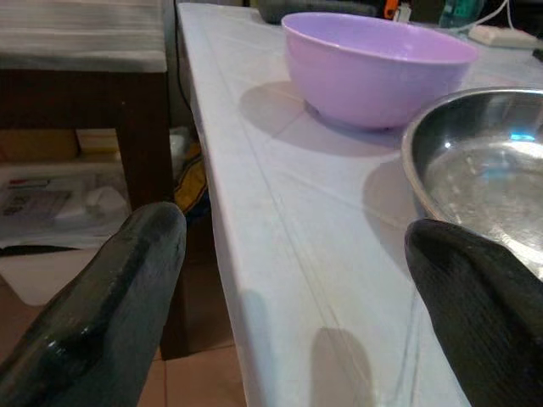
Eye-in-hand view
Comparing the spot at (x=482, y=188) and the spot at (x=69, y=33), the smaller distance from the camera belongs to the spot at (x=482, y=188).
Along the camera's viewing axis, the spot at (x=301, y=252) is 160 mm out.
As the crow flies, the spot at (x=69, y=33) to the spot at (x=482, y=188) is 428 mm.
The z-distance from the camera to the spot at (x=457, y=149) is 219 mm.
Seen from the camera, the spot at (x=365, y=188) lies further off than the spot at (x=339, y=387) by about 91 mm.
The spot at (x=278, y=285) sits 144 mm from the camera.
